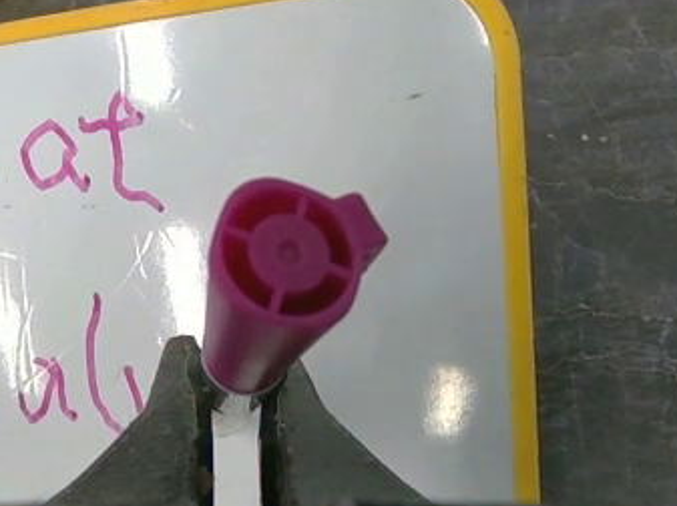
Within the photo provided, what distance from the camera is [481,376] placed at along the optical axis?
19.6 cm

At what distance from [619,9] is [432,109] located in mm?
218

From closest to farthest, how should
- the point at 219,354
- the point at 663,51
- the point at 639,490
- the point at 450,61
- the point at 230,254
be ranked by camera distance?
the point at 230,254
the point at 219,354
the point at 450,61
the point at 639,490
the point at 663,51

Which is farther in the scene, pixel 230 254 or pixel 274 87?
pixel 274 87

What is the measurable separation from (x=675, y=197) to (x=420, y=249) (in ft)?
0.574

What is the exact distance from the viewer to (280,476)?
9.1 cm

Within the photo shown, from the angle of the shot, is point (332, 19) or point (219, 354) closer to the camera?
point (219, 354)

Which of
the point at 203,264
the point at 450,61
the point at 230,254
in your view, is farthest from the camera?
the point at 203,264

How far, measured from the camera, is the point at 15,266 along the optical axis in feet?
0.724

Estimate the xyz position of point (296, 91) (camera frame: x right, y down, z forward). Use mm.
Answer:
(-11, -39, 193)

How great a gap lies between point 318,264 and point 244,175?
0.136m

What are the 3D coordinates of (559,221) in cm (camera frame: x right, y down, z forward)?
(9.0, -1.3, 33.4)

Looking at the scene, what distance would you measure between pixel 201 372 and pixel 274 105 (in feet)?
0.278

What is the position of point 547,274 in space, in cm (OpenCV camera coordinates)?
(8.3, 0.9, 32.7)

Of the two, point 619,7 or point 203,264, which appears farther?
point 619,7

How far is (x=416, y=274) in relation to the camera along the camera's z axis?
7.68 inches

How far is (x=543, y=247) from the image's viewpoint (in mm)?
332

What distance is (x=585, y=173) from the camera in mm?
339

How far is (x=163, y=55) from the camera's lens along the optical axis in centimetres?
19.9

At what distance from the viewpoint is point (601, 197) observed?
334 mm

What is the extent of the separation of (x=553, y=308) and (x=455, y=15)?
0.169 m

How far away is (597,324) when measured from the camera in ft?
1.035

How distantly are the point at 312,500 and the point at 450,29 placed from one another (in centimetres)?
13.0
